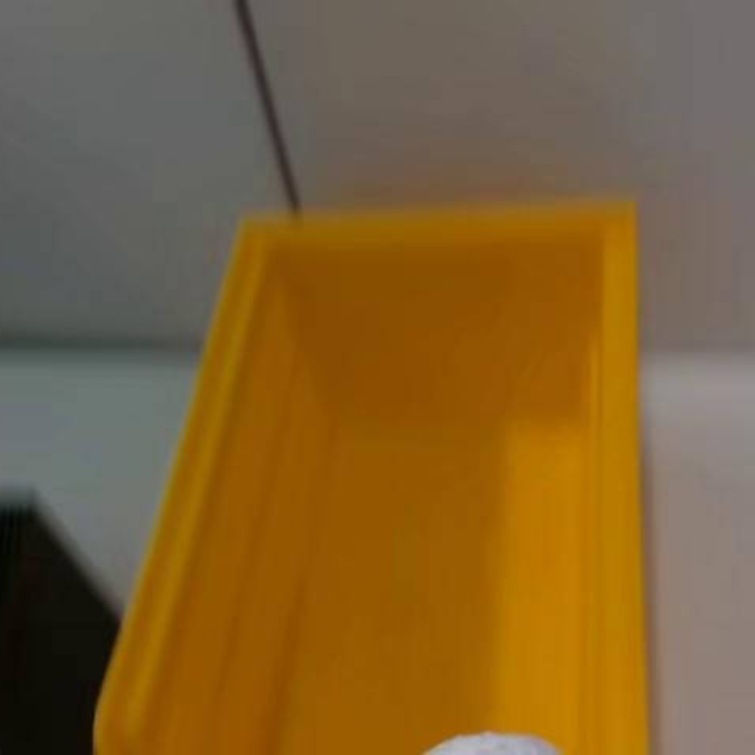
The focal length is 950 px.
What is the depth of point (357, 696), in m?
0.359
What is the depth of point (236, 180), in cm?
41.2
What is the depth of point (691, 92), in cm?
33.2
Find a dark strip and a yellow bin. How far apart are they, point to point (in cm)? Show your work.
Dark strip: at (247, 27), depth ≈ 35.7 cm
Yellow bin: at (395, 565), depth ≈ 38.6 cm
Gap across the image ≈ 21.5 cm
Depth gap = 38.6 - 35.7 = 2.9 cm
Distance = √(gap across the image² + depth gap²) = √(21.5² + 2.9²) = 21.7 cm
